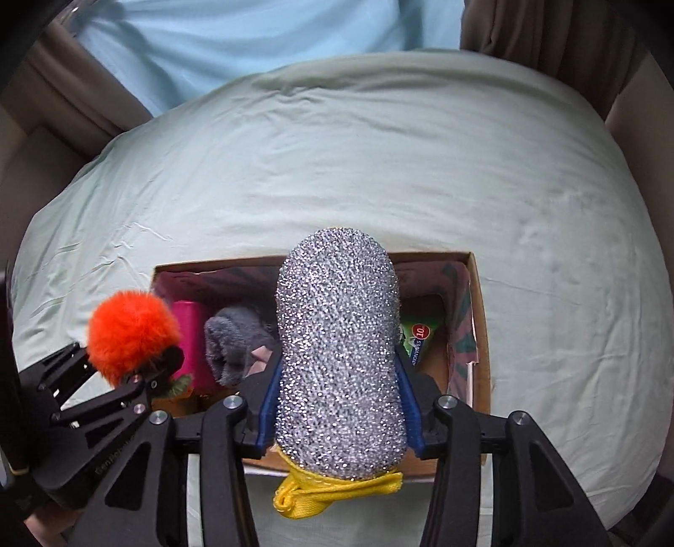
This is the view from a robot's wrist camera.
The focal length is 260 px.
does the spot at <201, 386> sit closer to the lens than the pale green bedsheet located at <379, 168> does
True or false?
True
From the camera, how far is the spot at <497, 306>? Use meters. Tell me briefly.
It's 0.250 meters away.
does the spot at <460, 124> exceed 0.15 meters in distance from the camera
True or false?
True
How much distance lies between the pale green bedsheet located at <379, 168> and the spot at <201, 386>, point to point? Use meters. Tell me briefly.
They're about 0.354 meters apart.
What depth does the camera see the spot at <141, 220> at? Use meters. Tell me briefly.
0.401 meters from the camera.
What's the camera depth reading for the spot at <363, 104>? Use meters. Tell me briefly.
Depth: 0.378 meters.
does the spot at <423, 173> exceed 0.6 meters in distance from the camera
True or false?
False
